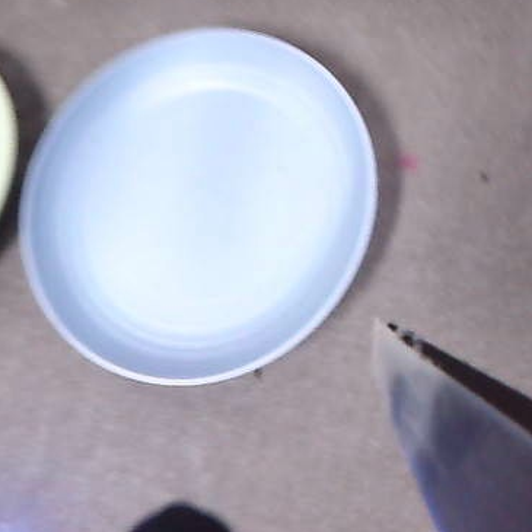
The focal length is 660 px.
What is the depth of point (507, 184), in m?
0.321
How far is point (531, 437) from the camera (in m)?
0.089
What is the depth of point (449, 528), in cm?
10.7
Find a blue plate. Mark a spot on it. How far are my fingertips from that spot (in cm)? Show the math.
Where the fingertips would meet: at (171, 337), depth ~ 13.4 cm
Blue plate: at (200, 194), depth ~ 37.8 cm
Ahead = object depth - fingertip depth = 37.8 - 13.4 = 24.4 cm
Right of the fingertips ~ 1.6 cm
Down from the fingertips ~ -3.5 cm
Straight-line distance = sqrt(ahead**2 + right**2 + down**2) = sqrt(24.4**2 + 1.6**2 + (-3.5)**2) = 24.7 cm
